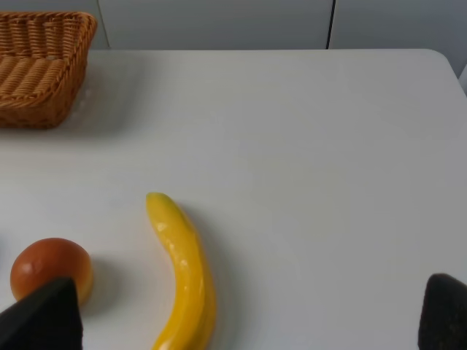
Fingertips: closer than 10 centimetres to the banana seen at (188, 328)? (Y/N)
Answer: N
